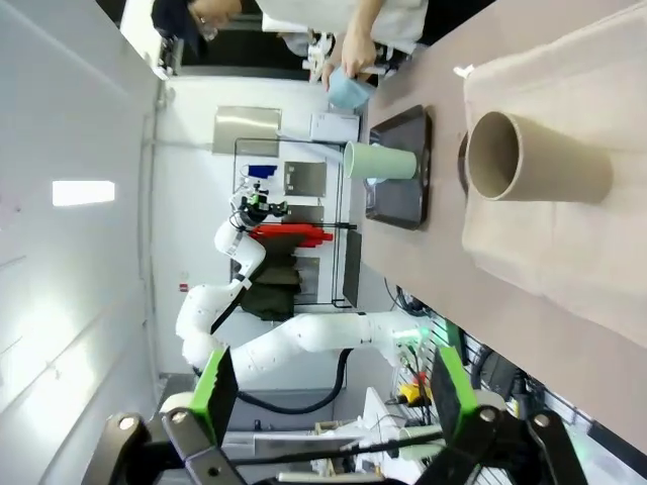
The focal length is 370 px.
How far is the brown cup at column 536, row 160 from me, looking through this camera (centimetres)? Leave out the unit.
27.1

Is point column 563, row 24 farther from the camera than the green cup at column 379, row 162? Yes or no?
no

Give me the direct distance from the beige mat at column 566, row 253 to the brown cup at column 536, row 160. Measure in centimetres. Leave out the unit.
18.0

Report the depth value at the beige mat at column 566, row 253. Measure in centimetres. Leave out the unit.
38.4

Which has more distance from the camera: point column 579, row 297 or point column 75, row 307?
point column 75, row 307

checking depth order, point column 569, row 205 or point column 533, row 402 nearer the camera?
point column 569, row 205

